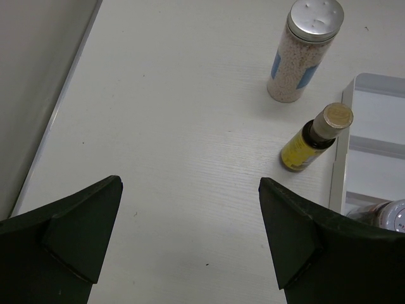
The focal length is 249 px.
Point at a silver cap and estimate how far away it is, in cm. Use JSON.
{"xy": [316, 19], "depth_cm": 26.9}
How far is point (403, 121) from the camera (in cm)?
37.0
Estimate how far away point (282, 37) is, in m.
0.302
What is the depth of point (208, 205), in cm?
36.6
